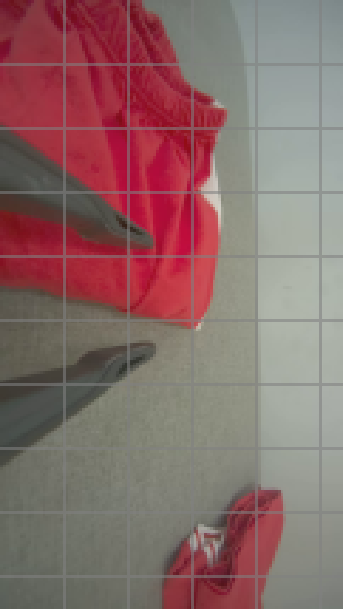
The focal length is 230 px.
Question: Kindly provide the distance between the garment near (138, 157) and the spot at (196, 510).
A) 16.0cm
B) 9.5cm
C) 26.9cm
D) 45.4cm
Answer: C) 26.9cm

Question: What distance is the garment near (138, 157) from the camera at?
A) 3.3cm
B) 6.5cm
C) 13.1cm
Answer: C) 13.1cm

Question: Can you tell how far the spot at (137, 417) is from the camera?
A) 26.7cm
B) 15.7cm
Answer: B) 15.7cm

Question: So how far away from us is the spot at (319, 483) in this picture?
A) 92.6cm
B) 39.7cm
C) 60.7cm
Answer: B) 39.7cm

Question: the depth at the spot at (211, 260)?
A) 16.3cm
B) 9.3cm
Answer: A) 16.3cm

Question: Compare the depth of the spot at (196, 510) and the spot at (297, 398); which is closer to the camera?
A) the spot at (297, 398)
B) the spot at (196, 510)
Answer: B) the spot at (196, 510)

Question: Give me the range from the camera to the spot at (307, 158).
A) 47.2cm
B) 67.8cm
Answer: A) 47.2cm

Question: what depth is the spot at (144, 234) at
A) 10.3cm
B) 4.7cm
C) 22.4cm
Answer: A) 10.3cm

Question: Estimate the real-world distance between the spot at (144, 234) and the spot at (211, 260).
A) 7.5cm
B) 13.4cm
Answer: A) 7.5cm

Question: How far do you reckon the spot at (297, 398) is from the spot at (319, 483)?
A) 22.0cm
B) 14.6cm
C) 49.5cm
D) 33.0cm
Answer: B) 14.6cm

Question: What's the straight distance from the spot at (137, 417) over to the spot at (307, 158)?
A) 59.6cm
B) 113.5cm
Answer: A) 59.6cm

